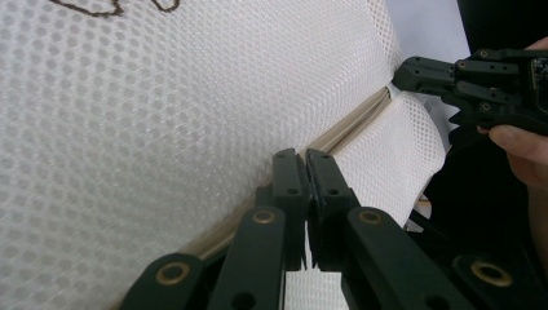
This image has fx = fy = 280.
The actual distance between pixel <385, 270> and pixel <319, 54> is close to 6 inches.
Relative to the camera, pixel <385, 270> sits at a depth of 2 inches.
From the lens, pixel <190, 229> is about 4 inches away.
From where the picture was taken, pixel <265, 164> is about 5 inches away.
